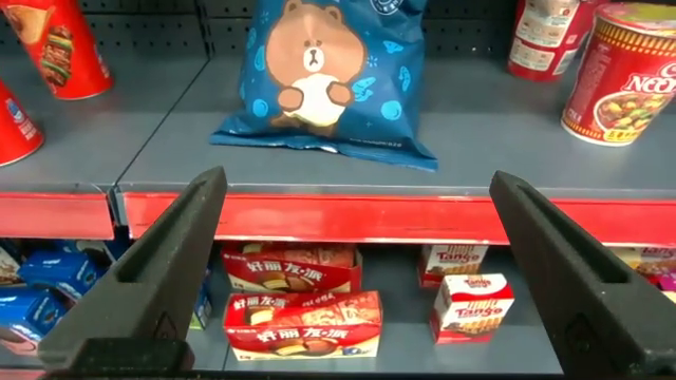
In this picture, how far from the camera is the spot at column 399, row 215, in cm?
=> ~29.0 cm
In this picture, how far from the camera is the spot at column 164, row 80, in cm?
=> ~44.0 cm
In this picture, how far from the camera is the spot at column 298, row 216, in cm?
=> ~29.3 cm
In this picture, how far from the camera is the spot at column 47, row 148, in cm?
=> ~33.3 cm
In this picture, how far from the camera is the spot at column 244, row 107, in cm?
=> ~30.8 cm
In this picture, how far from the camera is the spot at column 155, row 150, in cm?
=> ~33.0 cm
